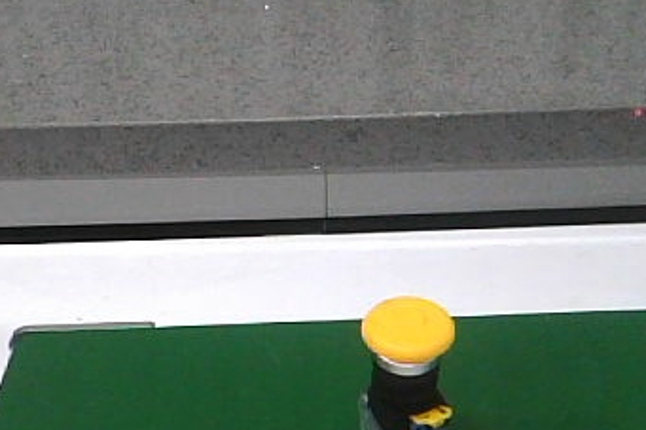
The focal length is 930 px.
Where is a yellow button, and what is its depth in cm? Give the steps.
Location: (406, 328)
Opposite edges: (362, 329), (453, 329)
Size in the image = 453 − 362 = 91 px
True size ≈ 3.8 cm
Depth = focal length × true size / size in the image = 930 × 3.8 / 91 = 38.8 cm
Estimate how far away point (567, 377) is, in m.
0.46
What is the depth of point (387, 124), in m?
0.62
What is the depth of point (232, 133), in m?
0.63
